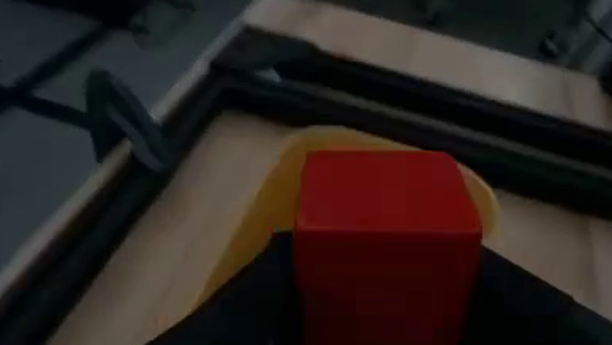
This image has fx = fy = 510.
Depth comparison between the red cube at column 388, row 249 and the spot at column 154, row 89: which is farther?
spot at column 154, row 89

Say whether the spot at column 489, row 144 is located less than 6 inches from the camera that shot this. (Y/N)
N.

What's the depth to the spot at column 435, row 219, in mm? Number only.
83

